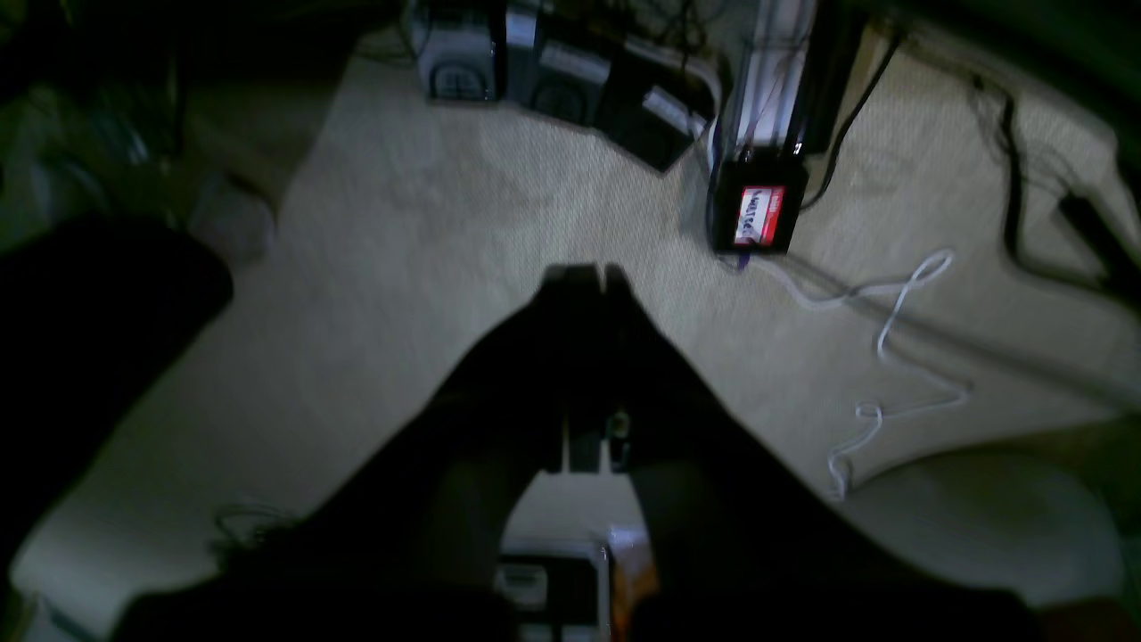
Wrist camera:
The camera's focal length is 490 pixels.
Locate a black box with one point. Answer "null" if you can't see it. (757, 214)
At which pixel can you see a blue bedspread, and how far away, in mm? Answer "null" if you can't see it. null
